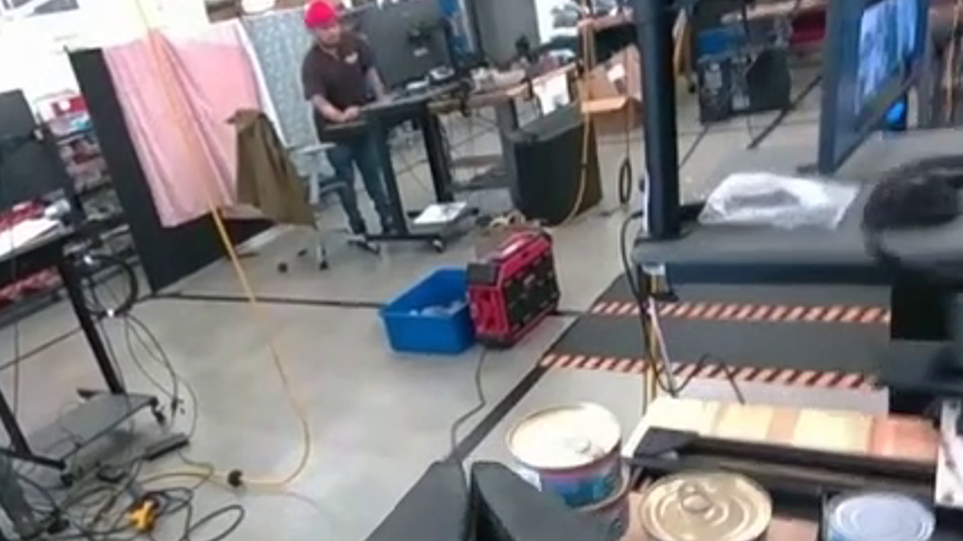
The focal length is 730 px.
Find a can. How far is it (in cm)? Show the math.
Position in the image: (702, 506)
Edges: (646, 531), (765, 531)
Apparent size = 765 - 646 = 119 px
Actual size ≈ 7.5 cm
Distance from the camera = focal length × actual size / apparent size = 730 × 7.5 / 119 = 46.0 cm
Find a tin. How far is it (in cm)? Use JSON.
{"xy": [878, 528], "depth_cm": 66.0}
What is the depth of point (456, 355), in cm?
333.6
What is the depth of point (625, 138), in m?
5.014
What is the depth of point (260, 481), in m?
2.751
